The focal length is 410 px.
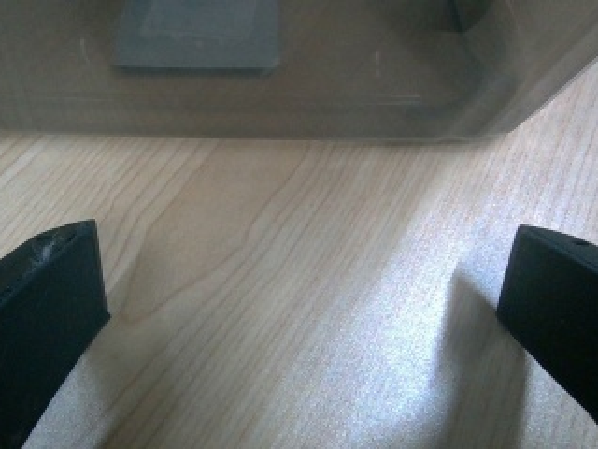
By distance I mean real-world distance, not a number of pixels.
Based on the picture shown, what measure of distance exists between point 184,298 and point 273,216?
31 mm

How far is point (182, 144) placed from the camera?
0.114m

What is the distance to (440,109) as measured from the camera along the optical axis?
0.414 ft

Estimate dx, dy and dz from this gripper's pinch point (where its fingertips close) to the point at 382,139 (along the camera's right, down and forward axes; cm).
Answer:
(2.4, -3.2, 0.6)

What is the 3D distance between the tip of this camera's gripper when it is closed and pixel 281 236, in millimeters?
11

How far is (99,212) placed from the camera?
4.04 inches

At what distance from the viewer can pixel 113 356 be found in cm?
8.8

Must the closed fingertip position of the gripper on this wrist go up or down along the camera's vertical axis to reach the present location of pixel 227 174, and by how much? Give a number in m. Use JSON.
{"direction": "up", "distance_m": 0.021}

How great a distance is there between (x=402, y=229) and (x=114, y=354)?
0.077m

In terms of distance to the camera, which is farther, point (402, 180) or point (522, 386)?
point (402, 180)

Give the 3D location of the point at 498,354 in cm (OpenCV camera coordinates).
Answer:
(4.5, 3.0, 9.7)

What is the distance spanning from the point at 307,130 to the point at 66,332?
0.082 m

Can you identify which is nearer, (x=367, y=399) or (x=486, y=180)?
(x=367, y=399)

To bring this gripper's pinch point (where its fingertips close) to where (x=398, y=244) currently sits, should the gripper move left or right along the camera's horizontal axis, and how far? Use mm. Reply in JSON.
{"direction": "right", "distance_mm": 26}

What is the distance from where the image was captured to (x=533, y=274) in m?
0.081

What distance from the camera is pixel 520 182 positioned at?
11.8 centimetres

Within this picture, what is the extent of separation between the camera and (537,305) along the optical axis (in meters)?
0.081

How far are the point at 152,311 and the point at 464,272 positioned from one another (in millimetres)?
77

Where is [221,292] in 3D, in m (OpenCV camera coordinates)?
(-0.019, 0.016, 0.097)

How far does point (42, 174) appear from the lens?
0.347 feet

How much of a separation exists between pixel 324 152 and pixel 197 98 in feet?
0.139

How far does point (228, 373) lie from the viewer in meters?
0.089

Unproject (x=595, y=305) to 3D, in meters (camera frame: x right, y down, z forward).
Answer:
(0.048, 0.013, 0.070)

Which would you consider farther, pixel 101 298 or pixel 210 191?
pixel 210 191

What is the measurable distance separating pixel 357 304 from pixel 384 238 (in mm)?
19
